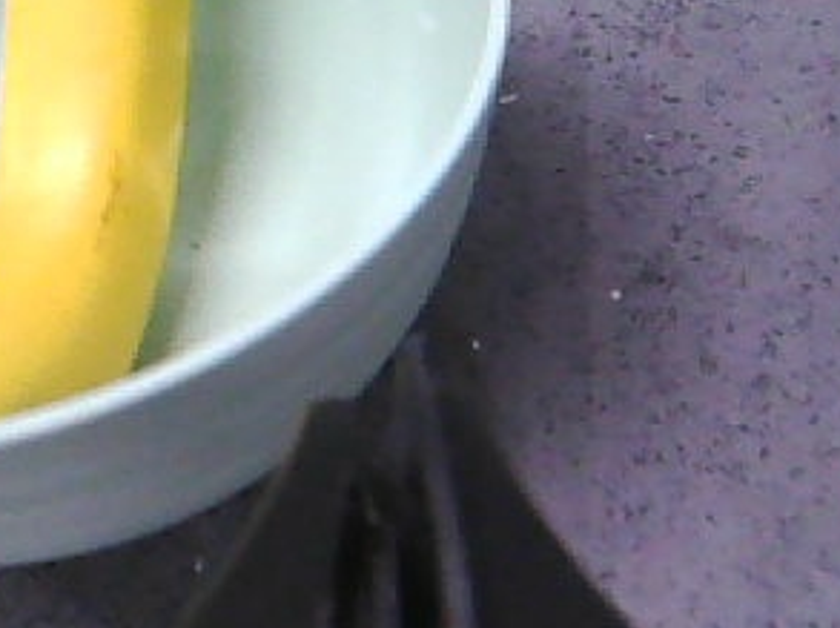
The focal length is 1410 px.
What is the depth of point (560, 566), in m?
0.086
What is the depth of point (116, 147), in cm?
29.1
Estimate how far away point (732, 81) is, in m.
0.373
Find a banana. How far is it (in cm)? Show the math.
Pixel: (64, 276)
Edges: (3, 27), (188, 53)
Size in pixels = √((188 − 3)² + (53 − 27)²) = 187 px
Physical size ≈ 4.0 cm
Distance = focal length × physical size / size in pixels = 1410 × 4.0 / 187 = 30.2 cm
